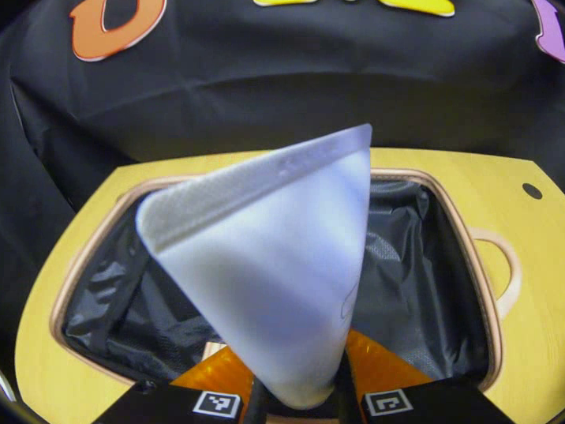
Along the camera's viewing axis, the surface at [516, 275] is 21 cm out.
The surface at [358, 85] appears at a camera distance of 36 cm.
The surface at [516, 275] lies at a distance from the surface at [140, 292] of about 48 cm.
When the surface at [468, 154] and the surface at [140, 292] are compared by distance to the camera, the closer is the surface at [140, 292].
